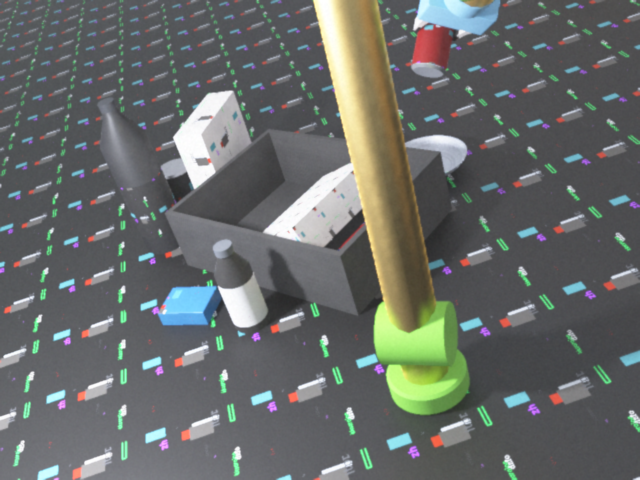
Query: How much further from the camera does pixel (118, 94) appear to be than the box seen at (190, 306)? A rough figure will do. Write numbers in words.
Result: ninety-nine centimetres
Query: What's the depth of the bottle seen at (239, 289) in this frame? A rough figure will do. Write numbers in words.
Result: one hundred twenty-four centimetres
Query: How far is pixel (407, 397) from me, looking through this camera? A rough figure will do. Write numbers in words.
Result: one hundred five centimetres
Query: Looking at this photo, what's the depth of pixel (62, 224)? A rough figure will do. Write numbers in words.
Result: one hundred seventy-six centimetres
